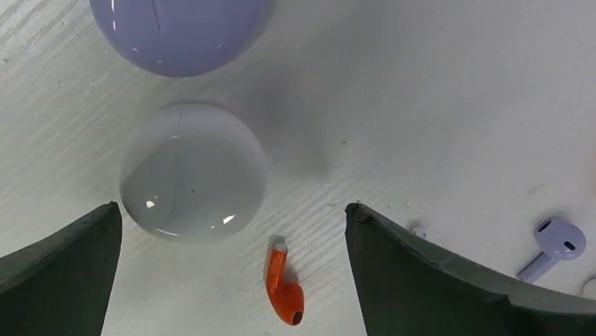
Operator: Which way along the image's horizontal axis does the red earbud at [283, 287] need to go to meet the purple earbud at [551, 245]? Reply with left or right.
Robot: right
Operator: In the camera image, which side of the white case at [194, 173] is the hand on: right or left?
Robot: right
